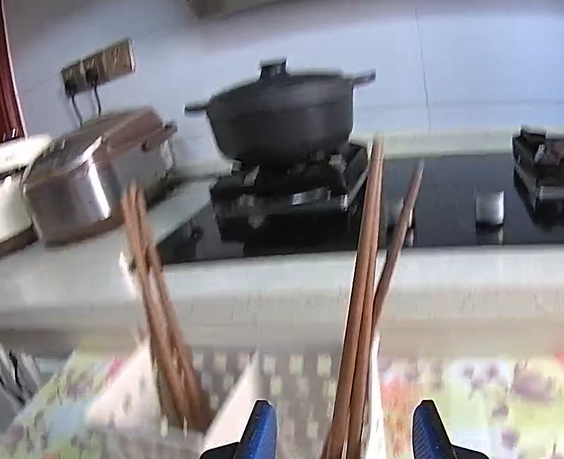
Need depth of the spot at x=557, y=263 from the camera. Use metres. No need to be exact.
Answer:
0.35
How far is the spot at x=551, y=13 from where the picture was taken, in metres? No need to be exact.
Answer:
0.69
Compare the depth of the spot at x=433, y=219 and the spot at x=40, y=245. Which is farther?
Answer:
spot at x=40, y=245
